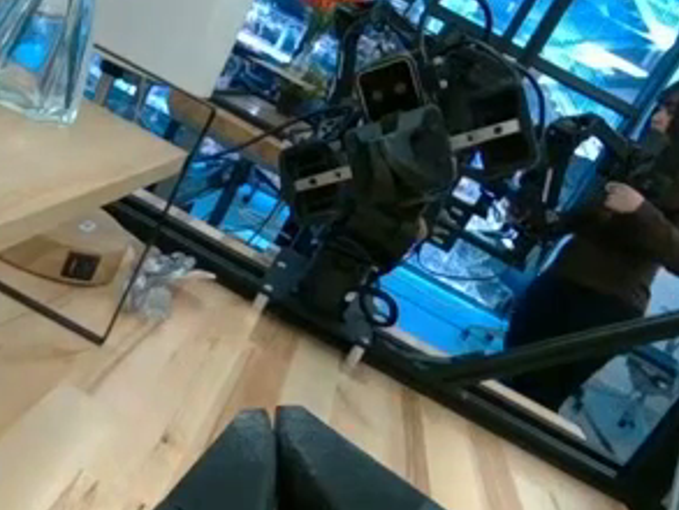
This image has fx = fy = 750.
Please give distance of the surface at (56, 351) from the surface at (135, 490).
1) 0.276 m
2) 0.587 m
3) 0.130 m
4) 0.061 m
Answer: 3)
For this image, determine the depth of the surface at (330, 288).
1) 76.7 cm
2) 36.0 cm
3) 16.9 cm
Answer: 1)
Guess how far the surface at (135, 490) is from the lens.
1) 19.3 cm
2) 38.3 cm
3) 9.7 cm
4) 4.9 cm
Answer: 2)
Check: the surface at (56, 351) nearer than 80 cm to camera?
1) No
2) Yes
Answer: 2)
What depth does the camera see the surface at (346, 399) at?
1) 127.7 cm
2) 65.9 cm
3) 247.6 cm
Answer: 2)
